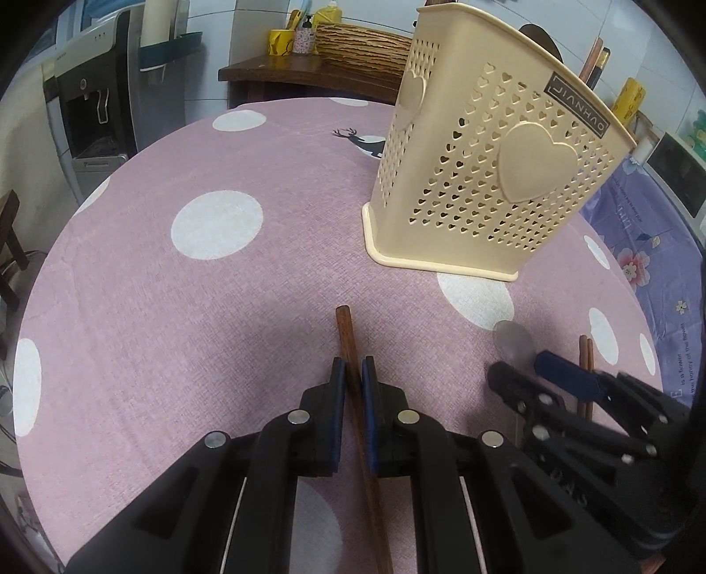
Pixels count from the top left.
whether pixel x=540, y=255 is farther from the viewer than pixel x=155, y=410
(yes/no)
Yes.
How far is pixel x=432, y=72 from me, looking through this camera? Roughly is fine.
8 centimetres.
Is it the case that pixel x=542, y=179 lies farther from the camera than the wooden side table at x=309, y=75? (yes/no)
No.
closer to camera: pixel x=263, y=430 or the round table at x=177, y=287?
Pixel x=263, y=430.
Next: pixel x=440, y=87 or the brown wooden chopstick at x=345, y=332, which is closer to the camera?
Pixel x=440, y=87.
What distance is pixel x=391, y=280 from the camera at? Roughly is fine.
17 centimetres.
